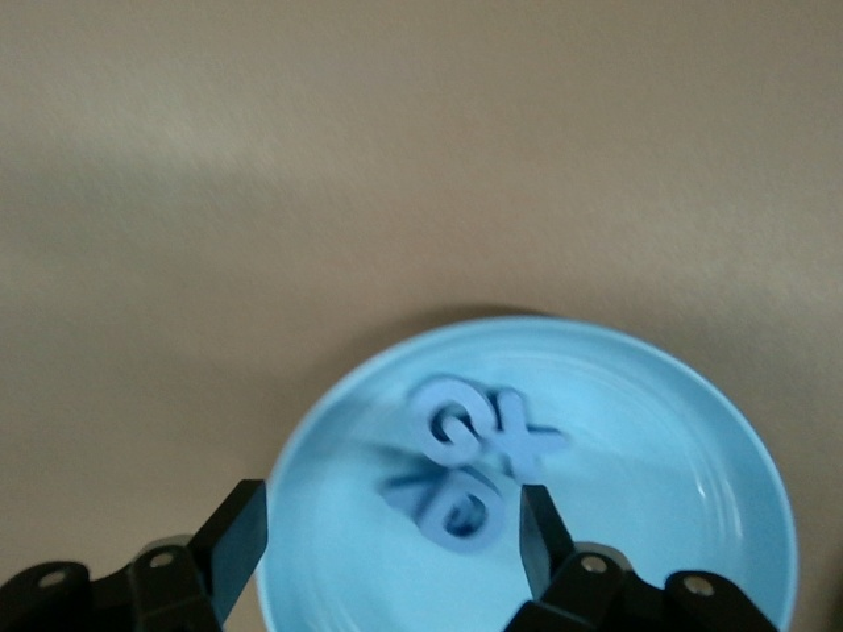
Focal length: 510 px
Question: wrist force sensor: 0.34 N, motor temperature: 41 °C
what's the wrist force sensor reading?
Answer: 0.34 N

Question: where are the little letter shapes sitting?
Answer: they're on the round light blue plate.

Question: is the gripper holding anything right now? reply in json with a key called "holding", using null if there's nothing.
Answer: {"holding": null}

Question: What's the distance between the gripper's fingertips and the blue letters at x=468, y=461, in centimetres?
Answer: 5.0 cm.

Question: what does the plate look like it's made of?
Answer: it looks like smooth, shiny plastic.

